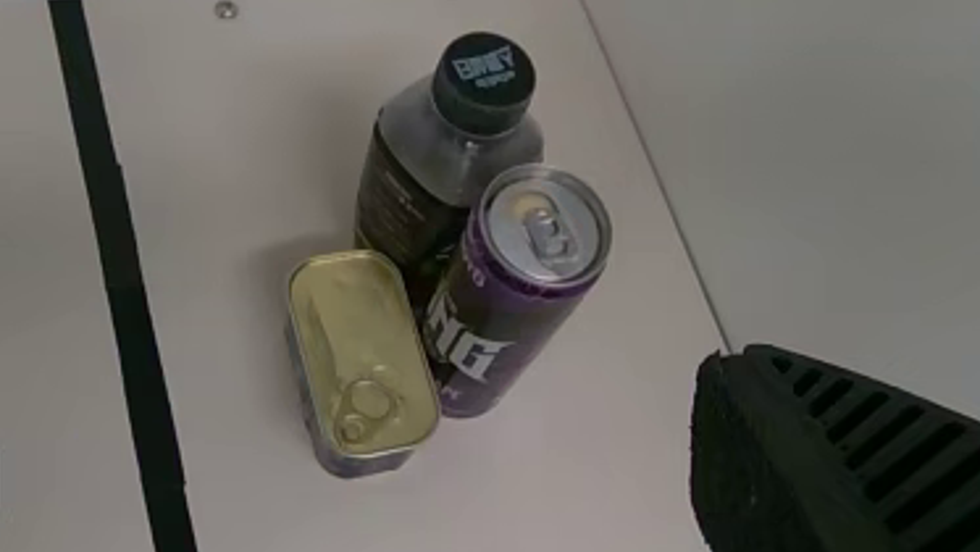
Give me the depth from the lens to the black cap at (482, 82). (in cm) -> About 40.9 cm from the camera.
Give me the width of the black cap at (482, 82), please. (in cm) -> About 3.9 cm.
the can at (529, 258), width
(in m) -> Looks like 0.051 m.
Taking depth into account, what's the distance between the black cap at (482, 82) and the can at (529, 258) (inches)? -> Roughly 2.9 in in a straight line.
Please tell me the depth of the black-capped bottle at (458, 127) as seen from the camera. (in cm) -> Depth: 42.0 cm.
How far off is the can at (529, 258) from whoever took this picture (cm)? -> The can at (529, 258) sits about 39.7 cm away.
